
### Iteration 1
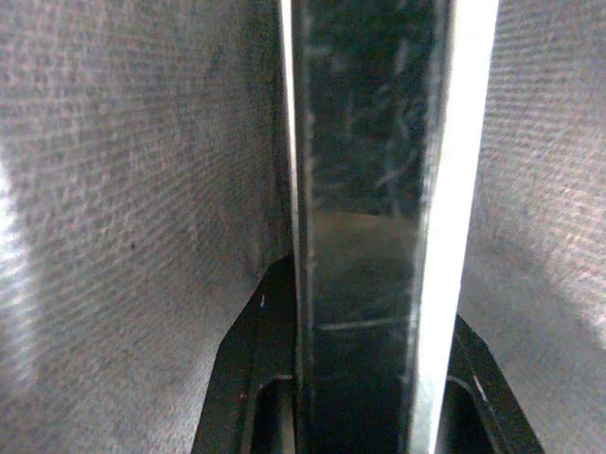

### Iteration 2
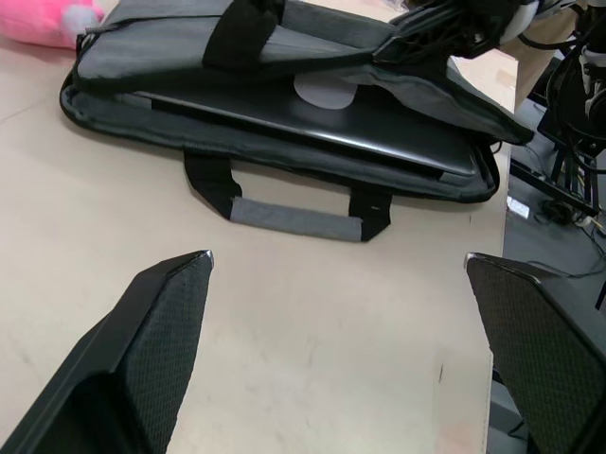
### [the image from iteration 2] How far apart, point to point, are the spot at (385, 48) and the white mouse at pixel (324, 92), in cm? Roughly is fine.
6 cm

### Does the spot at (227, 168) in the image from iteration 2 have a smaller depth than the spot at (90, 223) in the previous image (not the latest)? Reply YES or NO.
NO

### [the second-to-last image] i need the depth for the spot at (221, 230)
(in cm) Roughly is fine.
9 cm

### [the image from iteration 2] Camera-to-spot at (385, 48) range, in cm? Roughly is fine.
25 cm

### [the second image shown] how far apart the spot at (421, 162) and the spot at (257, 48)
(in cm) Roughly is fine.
15 cm

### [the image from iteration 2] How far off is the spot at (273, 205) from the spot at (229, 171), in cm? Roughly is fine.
4 cm

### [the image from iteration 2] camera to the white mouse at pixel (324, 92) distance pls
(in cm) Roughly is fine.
30 cm

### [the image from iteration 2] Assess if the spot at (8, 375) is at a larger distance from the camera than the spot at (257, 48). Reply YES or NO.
NO

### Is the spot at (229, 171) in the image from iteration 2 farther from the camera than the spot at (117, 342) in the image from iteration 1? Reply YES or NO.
YES

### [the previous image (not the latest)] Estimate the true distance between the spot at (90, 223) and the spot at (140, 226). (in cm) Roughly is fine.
1 cm

